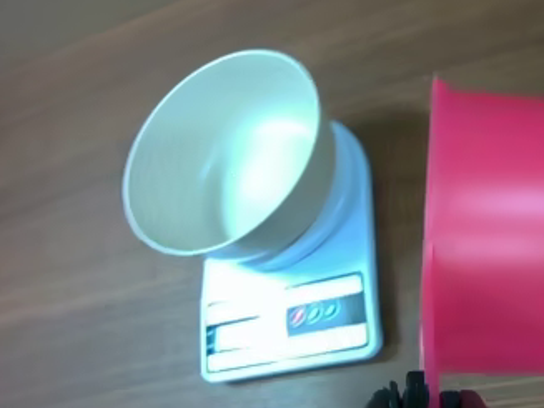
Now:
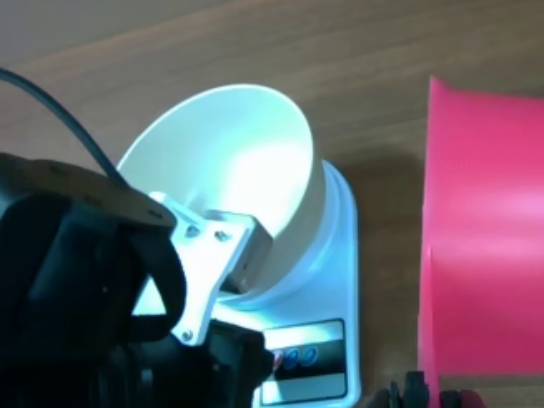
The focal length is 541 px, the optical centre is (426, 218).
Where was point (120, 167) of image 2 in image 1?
[138, 141]
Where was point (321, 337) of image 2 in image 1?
[342, 291]
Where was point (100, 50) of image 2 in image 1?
[115, 36]
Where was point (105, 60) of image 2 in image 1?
[120, 45]
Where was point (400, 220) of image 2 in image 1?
[412, 175]
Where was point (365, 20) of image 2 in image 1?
out of view
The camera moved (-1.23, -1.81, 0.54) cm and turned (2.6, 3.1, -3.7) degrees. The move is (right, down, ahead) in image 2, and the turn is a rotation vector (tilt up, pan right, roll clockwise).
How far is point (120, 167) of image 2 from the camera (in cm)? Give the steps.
Same point in image 1: (138, 141)
Lens distortion: small
With the camera's turn undone = (138, 141) rotated by (-2.6, -3.1, 3.7) degrees = (106, 144)
Disparity in y = 144 − 167 = -23 px
Pixels from centre = 144 − 218 = -74 px
Depth = (focal length × move down − pixels from centre × move ahead) ÷ disparity = (541 × (-1.81) − (-74) × 0.54) ÷ (-23) = (-979.21 − (-39.96)) ÷ (-23) = -939.25 ÷ (-23) = 40.8 cm
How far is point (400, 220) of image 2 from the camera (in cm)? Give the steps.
Same point in image 1: (412, 175)
Lens distortion: small
With the camera's turn undone = (412, 175) rotated by (-2.6, -3.1, 3.7) degrees = (385, 198)
Disparity in y = 198 − 220 = -22 px
Pixels from centre = 198 − 218 = -20 px
Depth = (focal length × move down − pixels from centre × move ahead) ÷ disparity = (541 × (-1.81) − (-20) × 0.54) ÷ (-22) = (-979.21 − (-10.8)) ÷ (-22) = -968.41 ÷ (-22) = 44.0 cm
